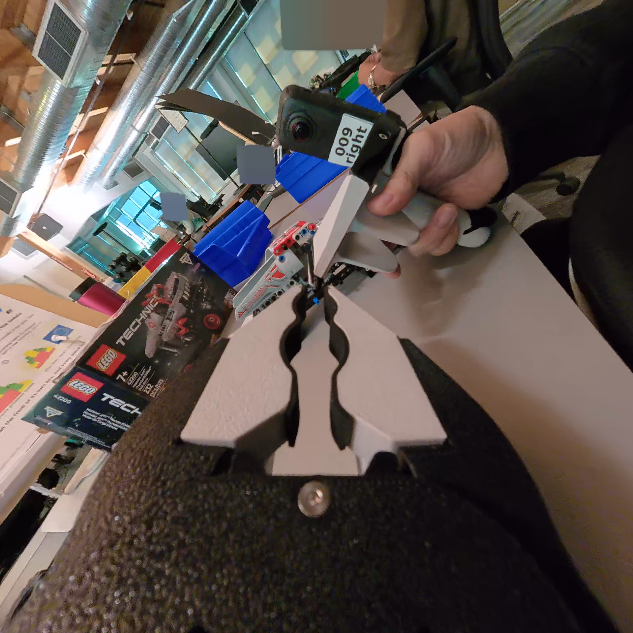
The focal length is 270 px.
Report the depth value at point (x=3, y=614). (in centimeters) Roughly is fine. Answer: 34 centimeters
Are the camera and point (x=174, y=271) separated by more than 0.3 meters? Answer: yes
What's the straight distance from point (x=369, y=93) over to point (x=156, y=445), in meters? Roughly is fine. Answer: 0.71 meters
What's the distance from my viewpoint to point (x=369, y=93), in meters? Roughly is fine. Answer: 0.55 meters
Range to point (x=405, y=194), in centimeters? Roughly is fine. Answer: 17 centimeters
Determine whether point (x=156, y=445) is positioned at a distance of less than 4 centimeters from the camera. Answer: no
